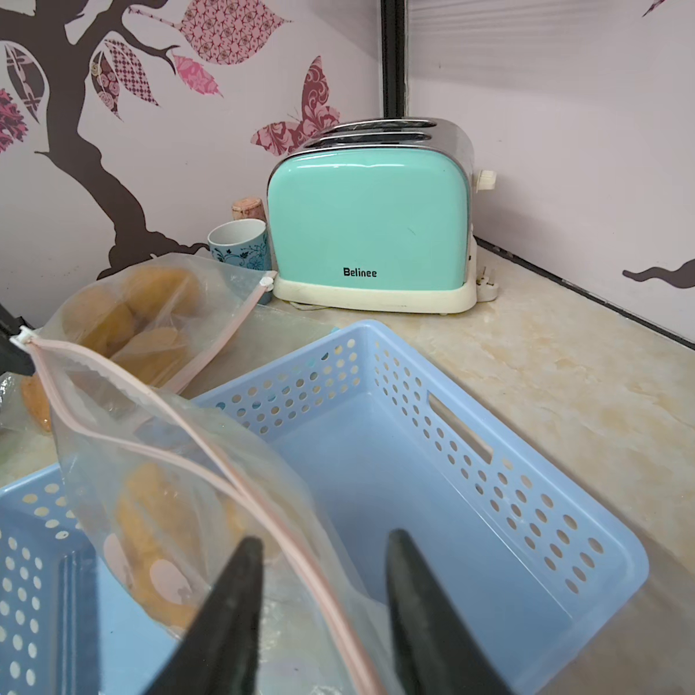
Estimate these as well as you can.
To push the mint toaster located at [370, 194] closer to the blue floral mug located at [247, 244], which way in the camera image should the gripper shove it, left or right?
Left
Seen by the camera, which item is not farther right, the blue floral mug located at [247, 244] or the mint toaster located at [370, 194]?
The blue floral mug
